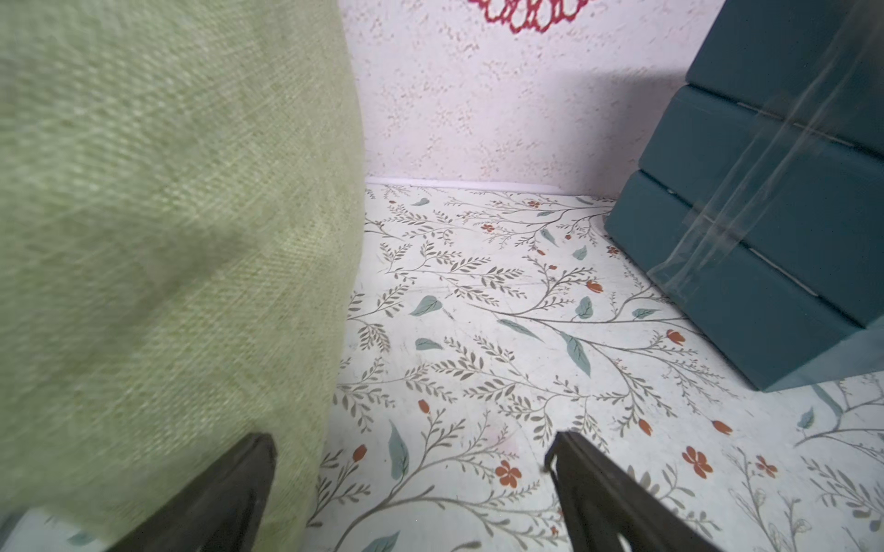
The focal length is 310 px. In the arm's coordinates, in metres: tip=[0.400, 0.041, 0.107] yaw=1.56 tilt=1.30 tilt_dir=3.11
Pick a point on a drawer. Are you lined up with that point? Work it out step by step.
Drawer: at (775, 238)
Spot straight below the gripper: (409, 526)
Offset right in the picture: about 0.262 m
Offset up in the picture: about 0.146 m
Picture right, in the arm's axes = (cos(yaw), sin(yaw)) = (cos(1.56), sin(1.56)) = (0.011, 1.000)
Picture up, in the arm's axes = (-sin(yaw), cos(yaw)) = (-1.000, 0.011)
Move = offset right * picture right + offset up * picture up = 0.262 * (0.011, 1.000) + 0.146 * (-1.000, 0.011) = (-0.143, 0.264) m
Goal = tip + move = (0.400, 0.041) + (-0.143, 0.264) = (0.257, 0.305) m
Length of the move = sqrt((-0.143)^2 + 0.264^2) = 0.300 m
Lined up (within 0.02 m)? 0.300 >= 0.02, so no
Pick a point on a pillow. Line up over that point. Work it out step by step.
Pillow: at (168, 238)
Spot straight below the gripper: (409, 526)
Offset right in the picture: about -0.064 m
Offset up in the picture: about 0.026 m
Picture right, in the arm's axes = (cos(yaw), sin(yaw)) = (cos(1.56), sin(1.56)) = (0.011, 1.000)
Picture up, in the arm's axes = (-sin(yaw), cos(yaw)) = (-1.000, 0.011)
Move = offset right * picture right + offset up * picture up = -0.064 * (0.011, 1.000) + 0.026 * (-1.000, 0.011) = (-0.027, -0.064) m
Goal = tip + move = (0.400, 0.041) + (-0.027, -0.064) = (0.373, -0.023) m
Length of the move = sqrt((-0.027)^2 + (-0.064)^2) = 0.069 m
Lined up before moving (within 0.02 m)? 0.069 >= 0.02, so no
